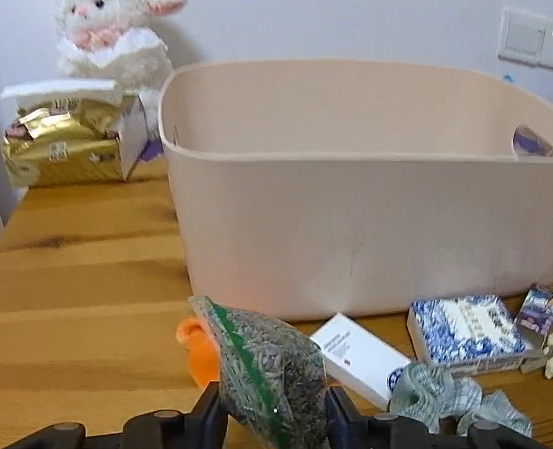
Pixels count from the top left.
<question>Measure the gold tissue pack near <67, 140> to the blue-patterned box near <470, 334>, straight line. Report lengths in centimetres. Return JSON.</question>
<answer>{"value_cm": 39.6}</answer>
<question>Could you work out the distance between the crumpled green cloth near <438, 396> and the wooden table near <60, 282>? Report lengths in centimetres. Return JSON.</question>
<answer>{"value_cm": 26.9}</answer>
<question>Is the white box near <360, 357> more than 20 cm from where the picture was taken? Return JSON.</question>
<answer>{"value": true}</answer>
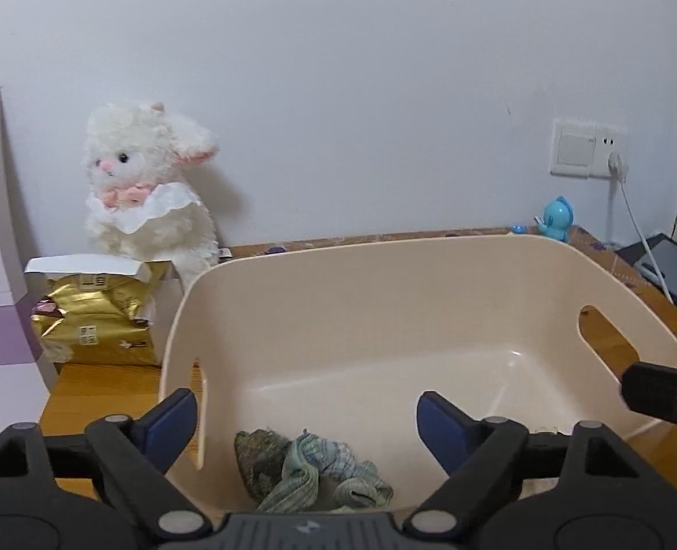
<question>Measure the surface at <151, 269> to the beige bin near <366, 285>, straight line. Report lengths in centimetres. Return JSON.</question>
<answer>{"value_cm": 22.0}</answer>
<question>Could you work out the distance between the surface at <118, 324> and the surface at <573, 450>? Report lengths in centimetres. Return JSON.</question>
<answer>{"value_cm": 37.6}</answer>
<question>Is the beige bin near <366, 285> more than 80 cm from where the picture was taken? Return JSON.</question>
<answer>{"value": false}</answer>
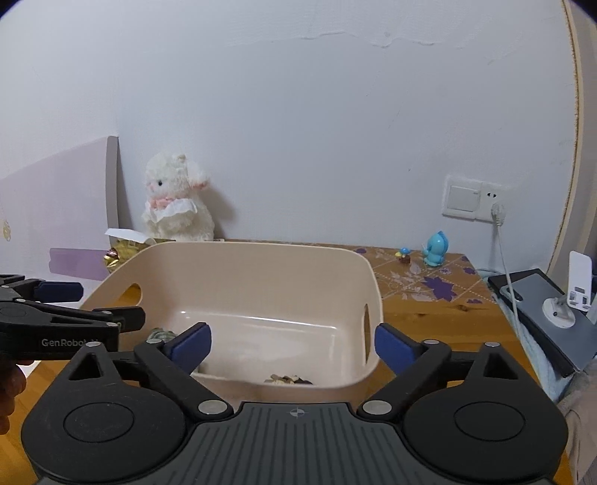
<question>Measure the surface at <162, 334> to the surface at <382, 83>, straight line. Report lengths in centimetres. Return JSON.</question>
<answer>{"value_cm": 57.4}</answer>
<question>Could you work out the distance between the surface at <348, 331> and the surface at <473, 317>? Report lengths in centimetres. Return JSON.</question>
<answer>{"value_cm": 22.3}</answer>
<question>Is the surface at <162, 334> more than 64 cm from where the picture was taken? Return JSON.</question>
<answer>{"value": false}</answer>
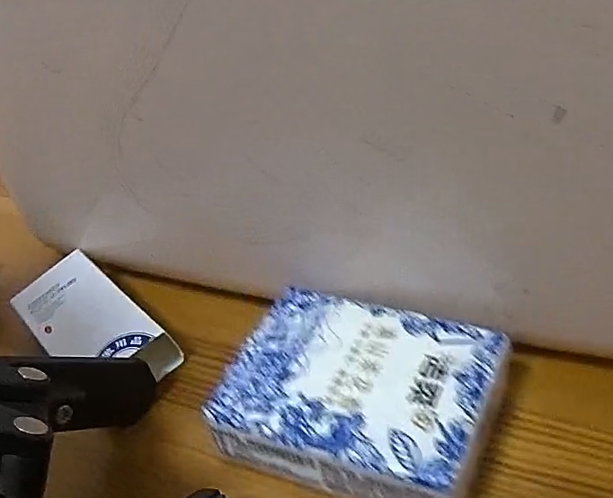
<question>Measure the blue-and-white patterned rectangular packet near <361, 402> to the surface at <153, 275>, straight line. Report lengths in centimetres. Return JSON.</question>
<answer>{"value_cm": 9.8}</answer>
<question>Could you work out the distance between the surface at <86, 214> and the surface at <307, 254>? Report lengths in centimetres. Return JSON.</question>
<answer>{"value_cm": 8.0}</answer>
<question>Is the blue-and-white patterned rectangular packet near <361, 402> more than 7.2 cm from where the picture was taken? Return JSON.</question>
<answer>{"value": true}</answer>
